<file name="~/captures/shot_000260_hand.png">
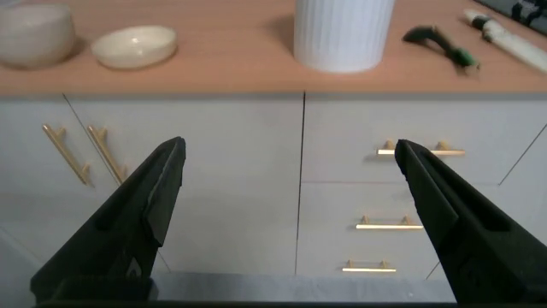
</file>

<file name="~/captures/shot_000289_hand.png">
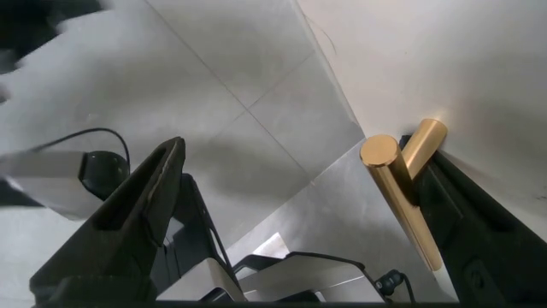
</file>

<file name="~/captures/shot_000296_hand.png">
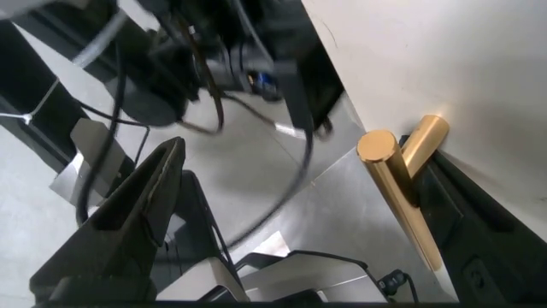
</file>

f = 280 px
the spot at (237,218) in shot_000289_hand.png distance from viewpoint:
0.897 m
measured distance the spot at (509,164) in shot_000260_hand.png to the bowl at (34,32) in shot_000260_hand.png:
0.722 m
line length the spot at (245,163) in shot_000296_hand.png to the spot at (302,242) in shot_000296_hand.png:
0.288 m
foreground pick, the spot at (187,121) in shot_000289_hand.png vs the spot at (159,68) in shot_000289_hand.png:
The spot at (159,68) in shot_000289_hand.png
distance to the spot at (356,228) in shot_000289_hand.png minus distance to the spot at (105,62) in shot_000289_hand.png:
0.225 m
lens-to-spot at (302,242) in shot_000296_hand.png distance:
0.824 m
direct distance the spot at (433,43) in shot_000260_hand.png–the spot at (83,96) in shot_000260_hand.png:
0.511 m
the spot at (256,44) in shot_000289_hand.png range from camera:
0.587 m
